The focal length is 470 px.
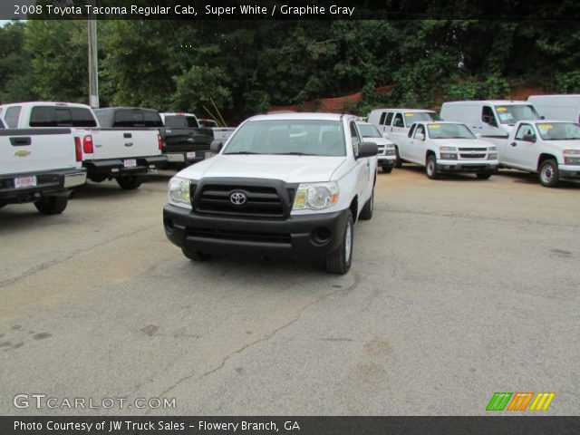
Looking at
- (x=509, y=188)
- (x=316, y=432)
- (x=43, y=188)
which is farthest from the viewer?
(x=509, y=188)

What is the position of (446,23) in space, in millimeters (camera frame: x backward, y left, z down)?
(-25203, -8308, -10331)

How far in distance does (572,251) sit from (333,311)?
4.03 m

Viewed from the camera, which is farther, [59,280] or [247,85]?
[247,85]

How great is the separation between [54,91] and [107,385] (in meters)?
40.0

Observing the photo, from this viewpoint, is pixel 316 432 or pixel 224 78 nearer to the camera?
pixel 316 432

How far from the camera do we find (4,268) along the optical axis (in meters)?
5.54

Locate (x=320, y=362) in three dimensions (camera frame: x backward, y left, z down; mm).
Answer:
(-3418, -219, 1042)

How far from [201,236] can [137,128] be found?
6990mm

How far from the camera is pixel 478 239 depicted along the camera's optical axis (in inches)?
276

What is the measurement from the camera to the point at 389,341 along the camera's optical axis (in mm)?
3729

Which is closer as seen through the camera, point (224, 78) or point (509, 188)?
point (509, 188)

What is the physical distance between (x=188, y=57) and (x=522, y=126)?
51.8 ft

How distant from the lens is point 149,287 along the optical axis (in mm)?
4895

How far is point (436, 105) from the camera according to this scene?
83.5 feet

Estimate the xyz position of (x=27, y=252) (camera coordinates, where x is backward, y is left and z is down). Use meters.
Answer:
(-6.23, 3.45, 0.46)

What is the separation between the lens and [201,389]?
309 cm

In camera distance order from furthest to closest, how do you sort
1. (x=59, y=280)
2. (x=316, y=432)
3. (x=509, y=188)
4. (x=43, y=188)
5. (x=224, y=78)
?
(x=224, y=78) > (x=509, y=188) > (x=43, y=188) > (x=59, y=280) > (x=316, y=432)

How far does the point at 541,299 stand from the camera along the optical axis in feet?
15.2

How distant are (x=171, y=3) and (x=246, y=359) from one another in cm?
2364

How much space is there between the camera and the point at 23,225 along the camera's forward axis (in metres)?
7.85

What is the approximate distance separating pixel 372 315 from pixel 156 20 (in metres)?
22.7

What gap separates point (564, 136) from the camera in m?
13.2
